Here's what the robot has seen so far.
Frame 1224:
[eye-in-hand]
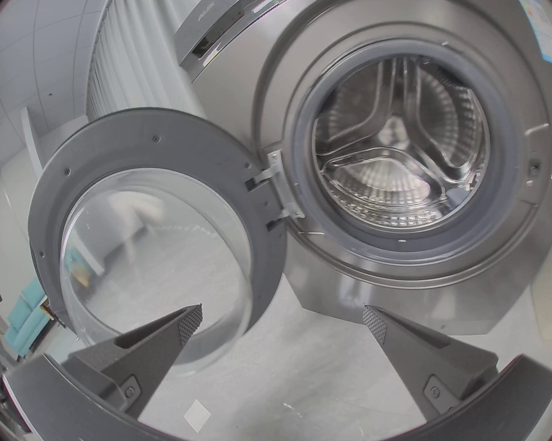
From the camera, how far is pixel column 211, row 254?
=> about 253 mm
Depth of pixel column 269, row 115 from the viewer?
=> about 239 mm
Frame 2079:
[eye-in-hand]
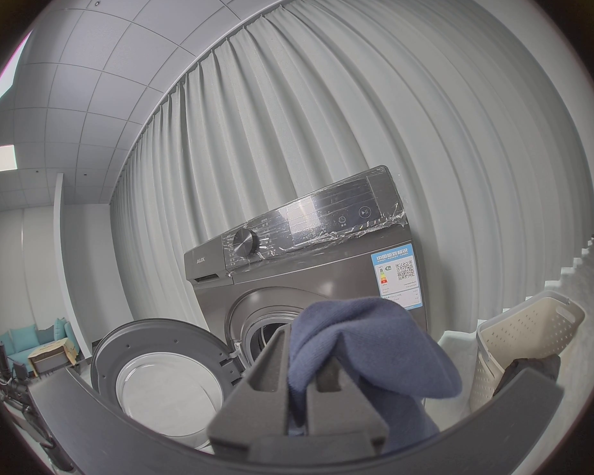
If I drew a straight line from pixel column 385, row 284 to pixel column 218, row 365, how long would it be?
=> about 474 mm
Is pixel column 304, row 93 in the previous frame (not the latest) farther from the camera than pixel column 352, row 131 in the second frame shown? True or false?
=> false
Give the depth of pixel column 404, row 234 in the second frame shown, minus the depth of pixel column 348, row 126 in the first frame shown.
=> -201 mm
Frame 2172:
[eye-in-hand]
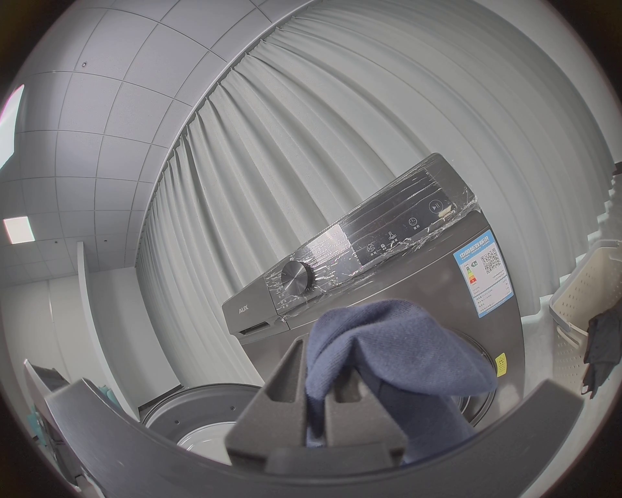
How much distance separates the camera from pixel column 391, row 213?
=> about 219 mm
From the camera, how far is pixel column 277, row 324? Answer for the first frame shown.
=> about 574 mm
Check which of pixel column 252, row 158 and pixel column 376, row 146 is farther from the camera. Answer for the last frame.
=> pixel column 252, row 158
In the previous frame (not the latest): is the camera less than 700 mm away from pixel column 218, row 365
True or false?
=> true
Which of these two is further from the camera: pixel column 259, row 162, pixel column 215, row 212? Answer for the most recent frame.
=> pixel column 215, row 212
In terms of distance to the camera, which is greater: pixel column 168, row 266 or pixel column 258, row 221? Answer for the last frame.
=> pixel column 168, row 266
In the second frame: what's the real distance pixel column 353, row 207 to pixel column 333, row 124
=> about 705 mm
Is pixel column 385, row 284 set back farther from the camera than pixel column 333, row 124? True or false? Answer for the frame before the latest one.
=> false
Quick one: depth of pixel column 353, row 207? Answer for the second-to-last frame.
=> about 255 mm
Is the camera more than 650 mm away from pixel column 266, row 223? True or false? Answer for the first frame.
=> false
